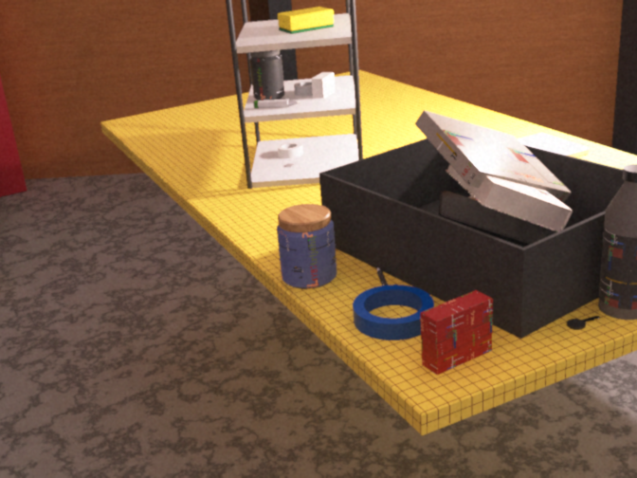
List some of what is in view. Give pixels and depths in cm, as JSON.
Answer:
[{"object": "marker", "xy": [274, 103], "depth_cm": 153.5}, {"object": "book", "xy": [518, 201], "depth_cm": 105.2}]

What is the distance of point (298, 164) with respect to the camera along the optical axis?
163.0 cm

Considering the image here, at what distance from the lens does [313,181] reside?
155.5cm

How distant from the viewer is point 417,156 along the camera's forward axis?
4.470 ft

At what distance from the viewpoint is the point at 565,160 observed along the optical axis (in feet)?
4.059

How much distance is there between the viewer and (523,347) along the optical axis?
982mm

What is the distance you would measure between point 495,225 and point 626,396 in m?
0.981

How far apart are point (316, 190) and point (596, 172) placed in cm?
52.3

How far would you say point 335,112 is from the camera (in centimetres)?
149.9

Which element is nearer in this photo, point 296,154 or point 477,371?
point 477,371

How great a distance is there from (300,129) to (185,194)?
1.445 feet

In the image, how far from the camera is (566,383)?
198.2 centimetres

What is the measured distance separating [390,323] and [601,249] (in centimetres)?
29.0

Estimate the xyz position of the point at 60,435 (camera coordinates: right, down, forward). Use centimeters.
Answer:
(-62.4, 47.5, 192.4)

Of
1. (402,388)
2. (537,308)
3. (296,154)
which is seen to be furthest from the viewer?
(296,154)

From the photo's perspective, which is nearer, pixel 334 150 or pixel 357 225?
pixel 357 225

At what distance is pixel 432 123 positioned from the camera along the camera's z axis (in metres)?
1.127

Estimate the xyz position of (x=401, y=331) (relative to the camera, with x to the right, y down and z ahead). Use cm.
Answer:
(10.3, 11.5, 101.2)
